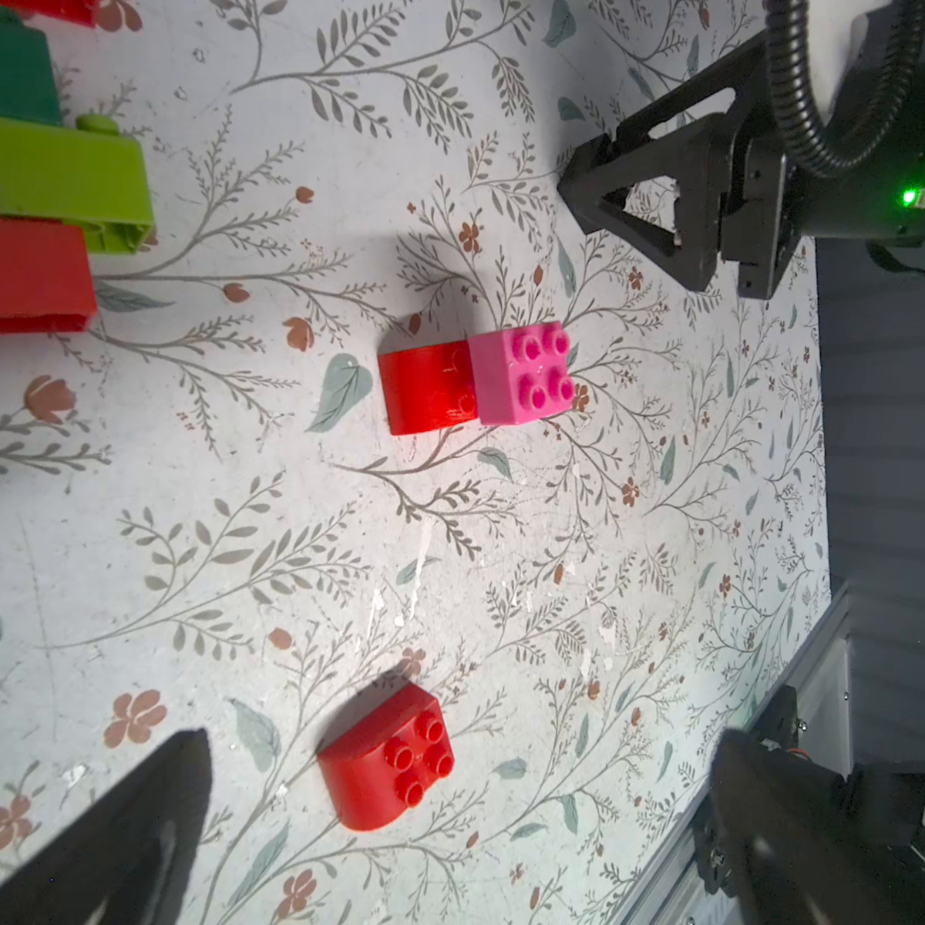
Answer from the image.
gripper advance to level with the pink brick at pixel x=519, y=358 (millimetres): 113
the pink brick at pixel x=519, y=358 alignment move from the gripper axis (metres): right 0.023, up 0.037
